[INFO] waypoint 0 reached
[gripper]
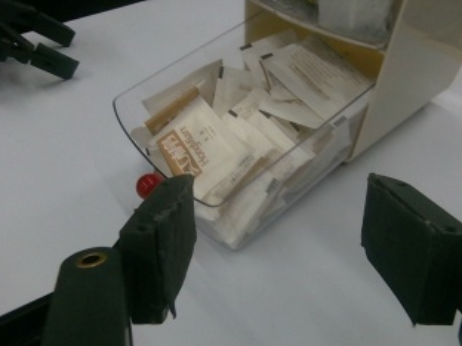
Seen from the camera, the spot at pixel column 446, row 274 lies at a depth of 6.6 cm.
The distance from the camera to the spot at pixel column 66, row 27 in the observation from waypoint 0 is 39.7 cm.
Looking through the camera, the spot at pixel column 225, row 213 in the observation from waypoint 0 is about 19.8 cm away.
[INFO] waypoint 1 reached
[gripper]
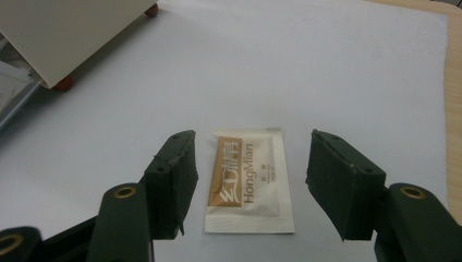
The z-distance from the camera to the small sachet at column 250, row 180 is 14.6 cm.
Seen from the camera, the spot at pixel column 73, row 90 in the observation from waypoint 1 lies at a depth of 19.8 cm.
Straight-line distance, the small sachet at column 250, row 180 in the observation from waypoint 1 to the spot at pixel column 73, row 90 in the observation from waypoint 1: 16.7 cm.
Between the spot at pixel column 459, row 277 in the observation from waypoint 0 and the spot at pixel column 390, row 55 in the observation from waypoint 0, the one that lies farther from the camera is the spot at pixel column 390, row 55 in the observation from waypoint 0.
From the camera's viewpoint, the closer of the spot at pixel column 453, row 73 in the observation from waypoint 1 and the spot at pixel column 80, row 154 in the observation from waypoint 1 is the spot at pixel column 80, row 154 in the observation from waypoint 1.
